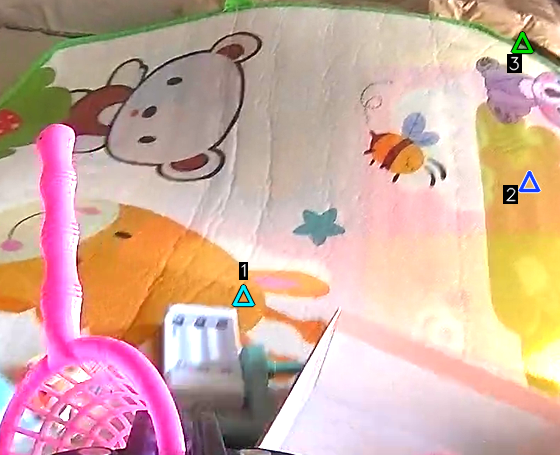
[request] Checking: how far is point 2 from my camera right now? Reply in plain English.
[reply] Point 2 has a depth from the camera of 486 mm.
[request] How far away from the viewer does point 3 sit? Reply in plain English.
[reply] From where the picture was taken, point 3 is about 695 mm away.
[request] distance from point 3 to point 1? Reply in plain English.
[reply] In the real scene, point 3 and point 1 are separated by 530 mm, point to point.
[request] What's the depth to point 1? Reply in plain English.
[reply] The camera depth at point 1 is 438 mm.
